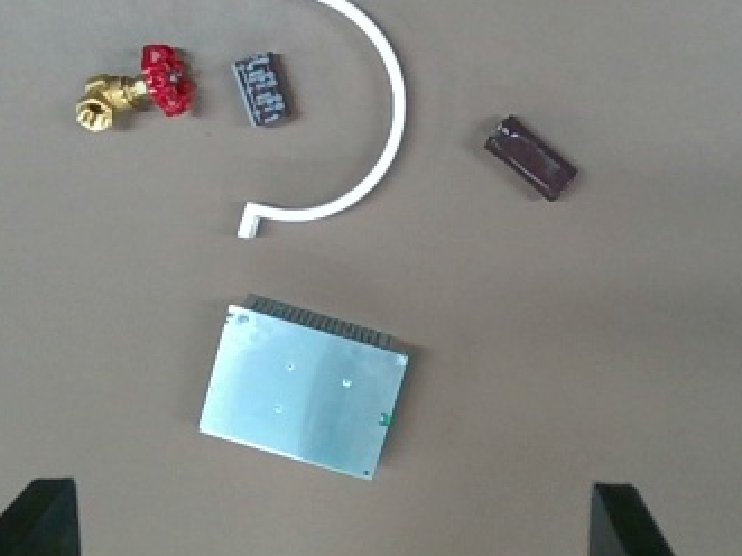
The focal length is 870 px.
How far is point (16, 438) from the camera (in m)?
0.668
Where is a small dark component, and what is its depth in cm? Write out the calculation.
Position in the image: (512, 142)
Endpoints: (495, 128), (566, 187)
Span in the image = sqrt((566 - 495)^2 + (187 - 128)^2) = 92 px
Actual span: about 6.3 cm
Distance from the camera = focal length * actual span / span in the image = 870 * 6.3 / 92 = 59.6 cm
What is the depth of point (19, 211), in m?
0.640
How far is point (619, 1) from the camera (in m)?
0.596
